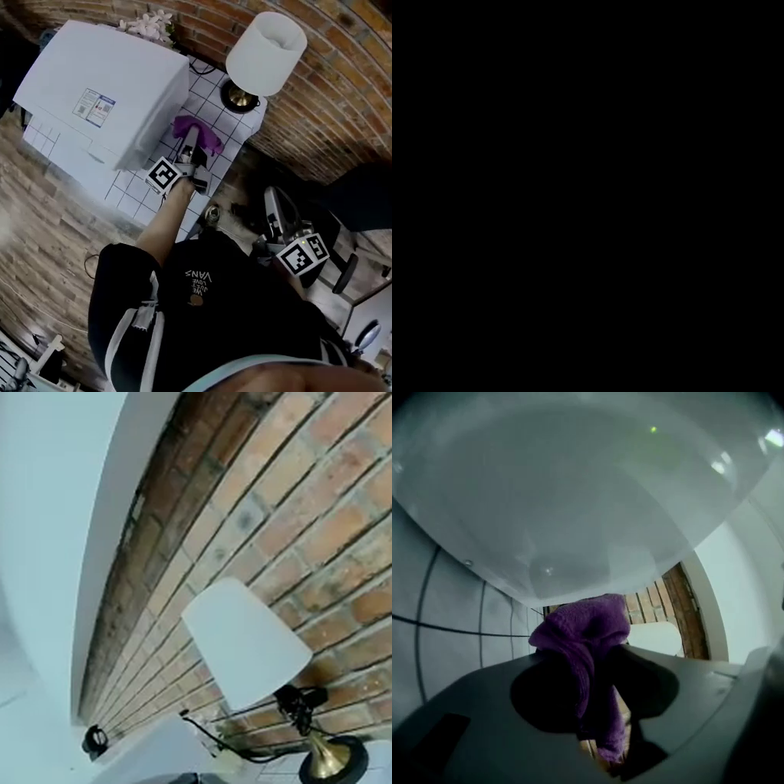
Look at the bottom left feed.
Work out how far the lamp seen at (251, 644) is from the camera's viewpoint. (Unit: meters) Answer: 0.31 m
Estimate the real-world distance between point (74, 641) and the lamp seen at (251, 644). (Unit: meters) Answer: 0.82 m
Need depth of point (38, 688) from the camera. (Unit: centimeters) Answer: 252 cm
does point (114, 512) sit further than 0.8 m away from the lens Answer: no
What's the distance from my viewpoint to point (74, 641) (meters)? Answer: 0.89 m
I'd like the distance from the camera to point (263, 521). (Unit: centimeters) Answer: 41 cm
